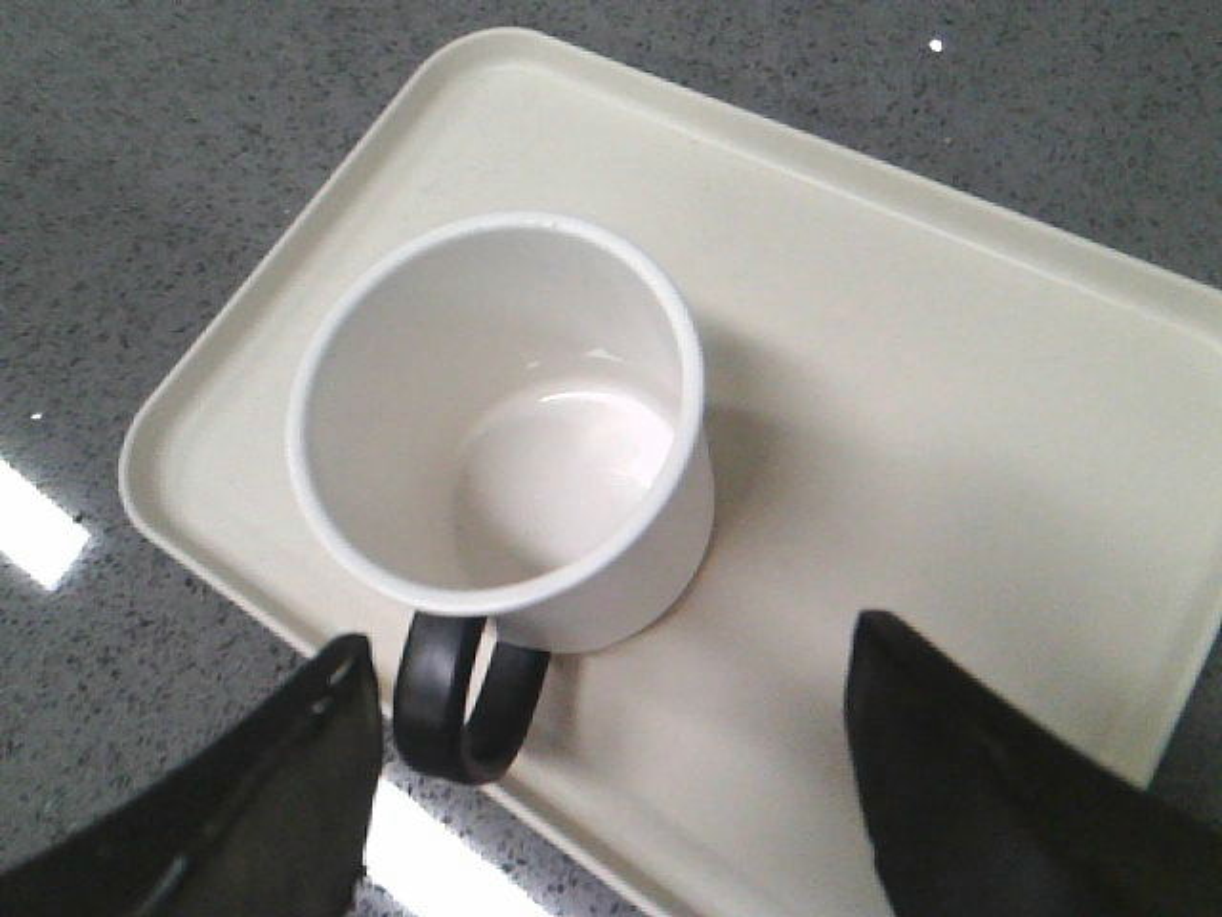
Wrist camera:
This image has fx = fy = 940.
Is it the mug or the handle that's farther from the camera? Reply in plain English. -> Of the mug and the handle, the one farther from the camera is the mug.
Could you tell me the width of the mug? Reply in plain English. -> The real width of the mug is roughly 8.3 cm.
